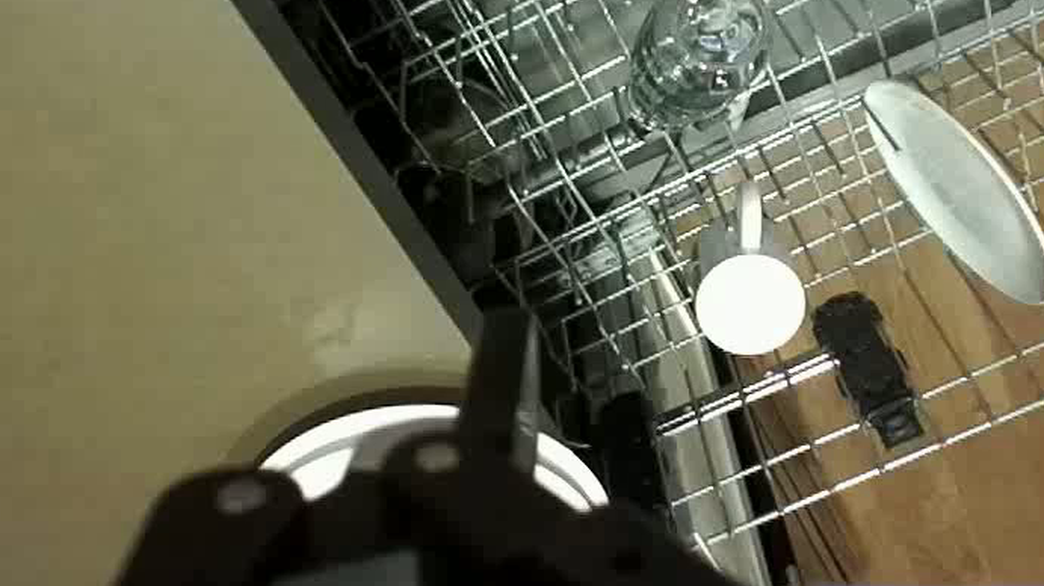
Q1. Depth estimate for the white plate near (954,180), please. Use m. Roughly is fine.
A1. About 0.81 m from the camera.

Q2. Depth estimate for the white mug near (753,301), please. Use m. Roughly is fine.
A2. About 0.82 m from the camera.

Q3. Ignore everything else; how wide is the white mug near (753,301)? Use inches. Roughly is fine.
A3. Close to 3 in.

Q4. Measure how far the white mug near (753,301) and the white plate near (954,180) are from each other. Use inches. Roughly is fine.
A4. Just about 7 in.

